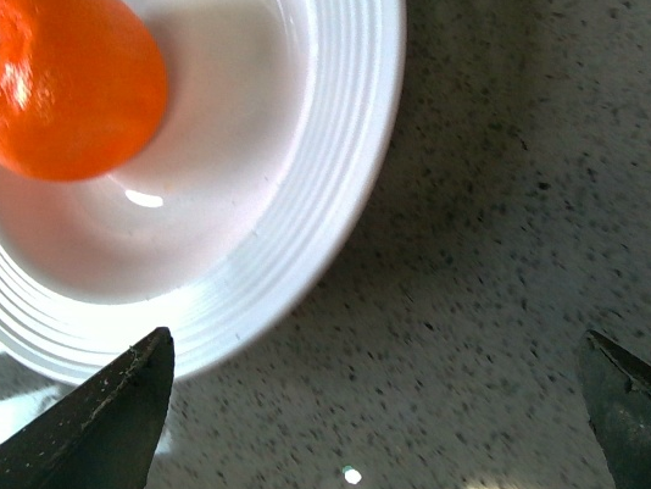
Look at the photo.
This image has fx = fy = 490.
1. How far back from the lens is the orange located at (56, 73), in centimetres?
15.0
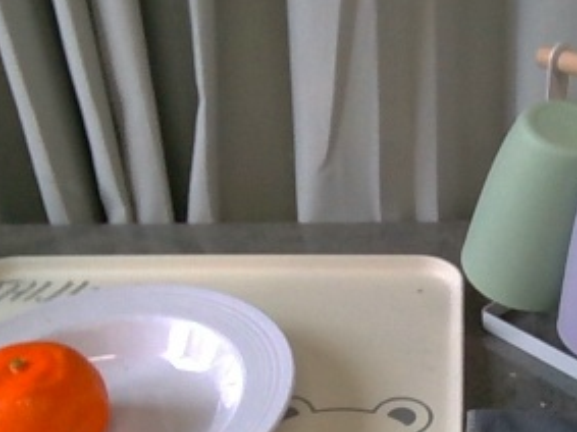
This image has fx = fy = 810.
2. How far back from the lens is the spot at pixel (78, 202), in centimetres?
75.0
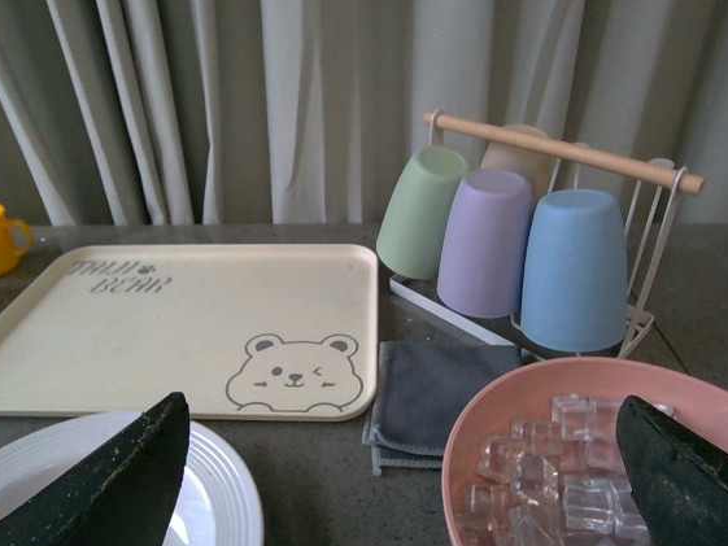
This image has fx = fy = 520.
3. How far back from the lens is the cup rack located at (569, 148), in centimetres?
41.5
